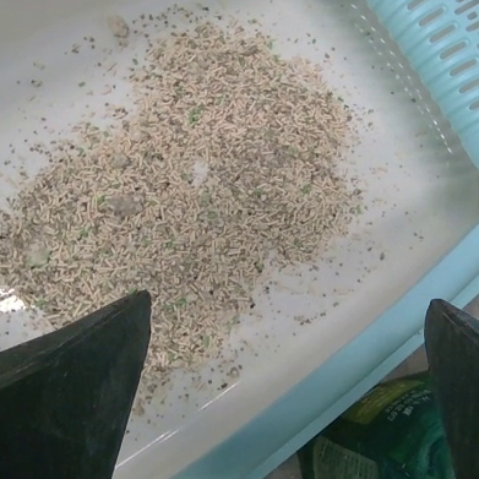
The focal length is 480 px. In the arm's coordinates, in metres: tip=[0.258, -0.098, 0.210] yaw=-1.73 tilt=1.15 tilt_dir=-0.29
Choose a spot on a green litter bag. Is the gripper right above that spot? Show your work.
Green litter bag: pixel (379, 469)
Where the gripper would land: (219, 341)
Offset right in the picture ~ 0.073 m
Offset up in the picture ~ -0.068 m
Picture right, in the arm's axes = (cos(yaw), sin(yaw)) = (cos(-1.73), sin(-1.73)) = (-0.159, -0.987)
Picture up, in the arm's axes = (-sin(yaw), cos(yaw)) = (0.987, -0.159)
Move = offset right * picture right + offset up * picture up = 0.073 * (-0.159, -0.987) + (-0.068) * (0.987, -0.159) = (-0.079, -0.061) m
Goal = tip + move = (0.258, -0.098) + (-0.079, -0.061) = (0.179, -0.159) m
Distance to move = sqrt((-0.079)**2 + (-0.061)**2) = 0.100 m
Lined up (within 0.02 m)? 0.100 >= 0.02, so no
